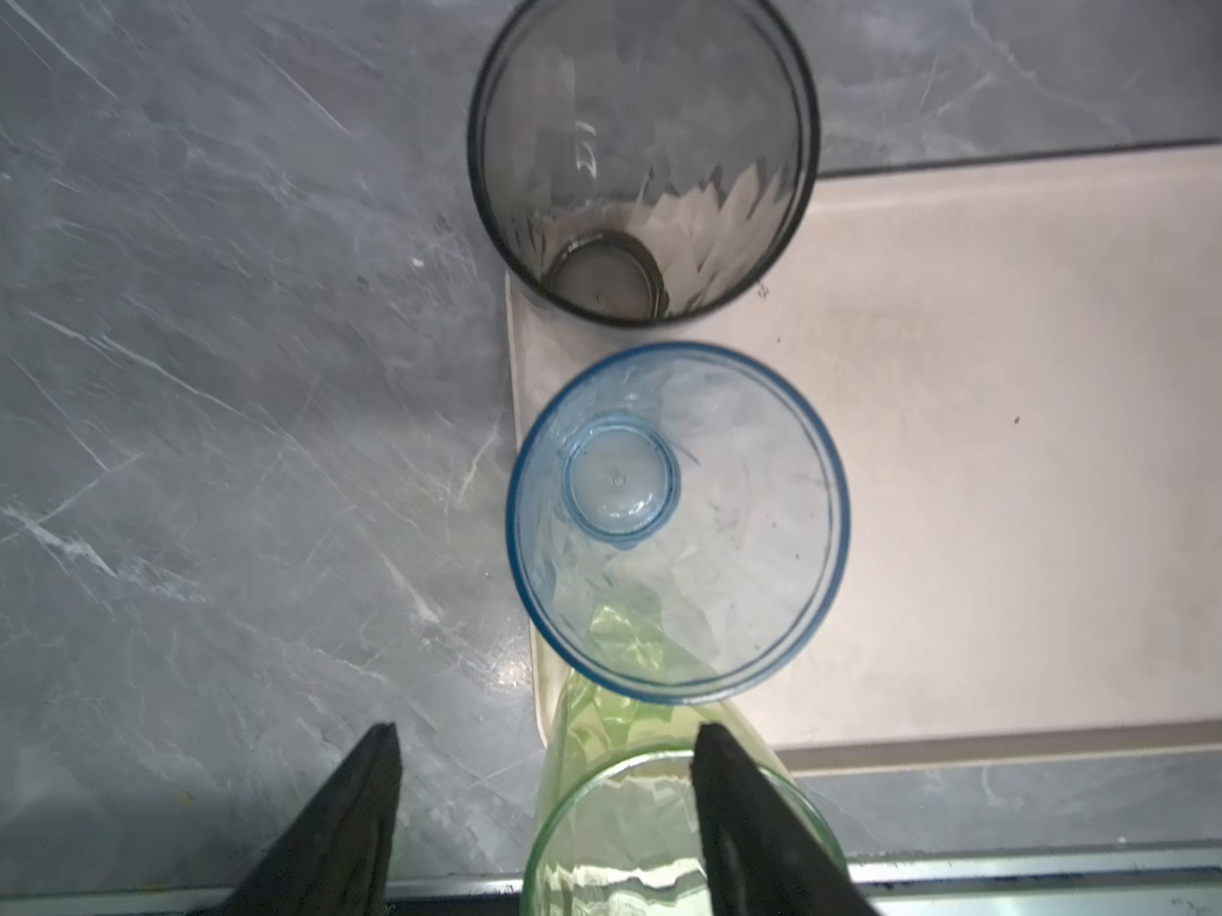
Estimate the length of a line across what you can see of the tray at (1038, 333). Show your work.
True size ≈ 28.0 cm
Opposite edges: (906, 173), (944, 764)
Size in pixels = sqrt((944 - 906)^2 + (764 - 173)^2) = 592 px
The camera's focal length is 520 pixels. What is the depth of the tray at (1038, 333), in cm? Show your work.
Distance = focal length * true size / size in pixels = 520 * 28.0 / 592 = 24.6 cm
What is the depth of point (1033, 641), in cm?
26.2
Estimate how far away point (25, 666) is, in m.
0.281
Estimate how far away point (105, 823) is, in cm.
28.3
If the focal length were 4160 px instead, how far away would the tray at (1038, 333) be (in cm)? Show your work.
Distance = focal length * true size / size in pixels = 4160 * 28.0 / 592 = 196.8 cm
